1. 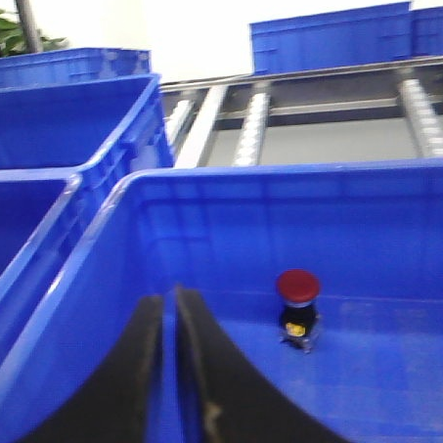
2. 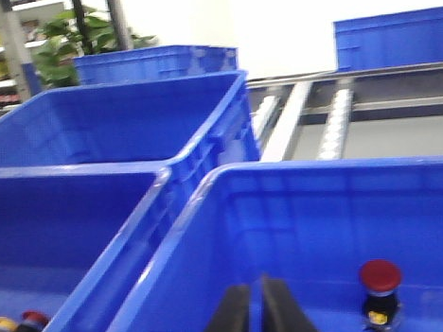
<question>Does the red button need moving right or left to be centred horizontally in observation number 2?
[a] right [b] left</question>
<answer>b</answer>
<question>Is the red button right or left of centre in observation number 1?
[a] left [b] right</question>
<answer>b</answer>
